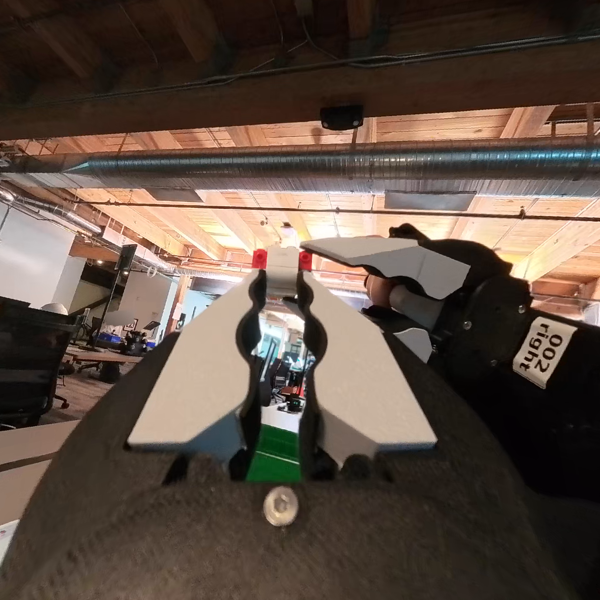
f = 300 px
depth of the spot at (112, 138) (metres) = 3.86
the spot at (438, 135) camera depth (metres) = 3.03
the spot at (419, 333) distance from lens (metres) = 0.19
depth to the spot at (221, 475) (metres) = 0.06
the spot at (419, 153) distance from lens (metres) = 2.32
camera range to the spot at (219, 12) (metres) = 2.28
